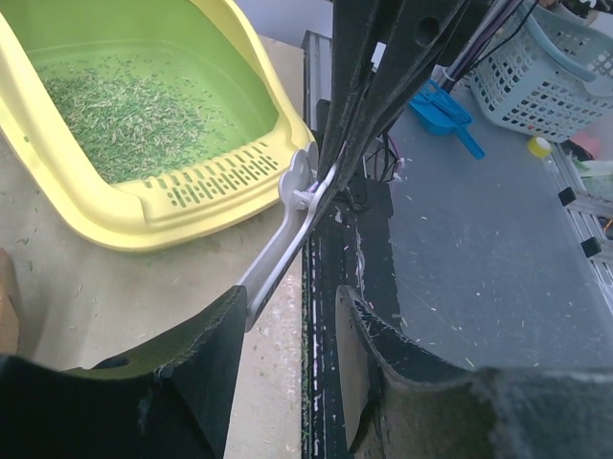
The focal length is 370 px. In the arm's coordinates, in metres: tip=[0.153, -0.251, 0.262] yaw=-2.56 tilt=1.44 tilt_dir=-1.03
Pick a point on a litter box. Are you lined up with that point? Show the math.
Litter box: at (169, 136)
Going straight down, the gripper lands at: (220, 403)
Offset right in the picture ≈ -0.106 m
Offset up in the picture ≈ 0.302 m
Picture right, in the arm's axes = (cos(yaw), sin(yaw)) = (cos(-2.56), sin(-2.56)) = (-0.836, -0.549)
Picture up, in the arm's axes = (-sin(yaw), cos(yaw)) = (0.549, -0.836)
Move = offset right · picture right + offset up · picture up = -0.106 · (-0.836, -0.549) + 0.302 · (0.549, -0.836) = (0.254, -0.194) m
New position = tip + move = (0.153, -0.251) + (0.254, -0.194) = (0.407, -0.445) m
Length of the move = √(0.254² + (-0.194)²) = 0.320 m
Lined up (within 0.02 m)? 0.320 ≥ 0.02, so no
